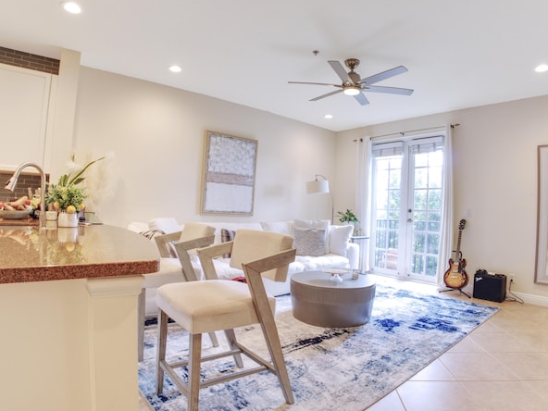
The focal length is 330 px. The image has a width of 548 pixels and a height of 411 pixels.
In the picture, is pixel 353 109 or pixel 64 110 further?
pixel 353 109

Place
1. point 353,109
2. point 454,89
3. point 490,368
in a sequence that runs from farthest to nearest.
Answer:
point 353,109
point 454,89
point 490,368

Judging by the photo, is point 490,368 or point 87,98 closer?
point 490,368

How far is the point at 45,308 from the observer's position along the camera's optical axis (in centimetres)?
91

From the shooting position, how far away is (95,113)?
12.8 ft

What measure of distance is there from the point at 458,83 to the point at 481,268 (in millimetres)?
2590

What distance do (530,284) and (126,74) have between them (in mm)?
5768

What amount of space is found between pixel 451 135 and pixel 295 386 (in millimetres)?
4457

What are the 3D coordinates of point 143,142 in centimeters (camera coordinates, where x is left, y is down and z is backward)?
(162, -79, -423)

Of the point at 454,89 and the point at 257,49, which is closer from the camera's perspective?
the point at 257,49

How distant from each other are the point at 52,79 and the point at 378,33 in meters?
3.27

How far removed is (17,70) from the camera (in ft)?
11.1

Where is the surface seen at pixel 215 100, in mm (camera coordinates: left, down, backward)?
(845, -1513, -4872)

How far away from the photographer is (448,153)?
497 centimetres

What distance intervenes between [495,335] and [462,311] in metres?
0.75

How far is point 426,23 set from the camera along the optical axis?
9.11 feet

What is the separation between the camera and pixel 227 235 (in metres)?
4.21

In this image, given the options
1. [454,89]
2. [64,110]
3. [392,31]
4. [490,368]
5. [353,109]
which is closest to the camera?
[490,368]

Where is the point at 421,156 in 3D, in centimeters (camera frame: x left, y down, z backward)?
(-243, -80, -546)

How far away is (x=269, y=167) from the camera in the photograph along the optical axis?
5545mm

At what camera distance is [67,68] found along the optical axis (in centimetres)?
351

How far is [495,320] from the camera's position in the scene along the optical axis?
3.54 m

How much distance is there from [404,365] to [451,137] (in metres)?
3.81
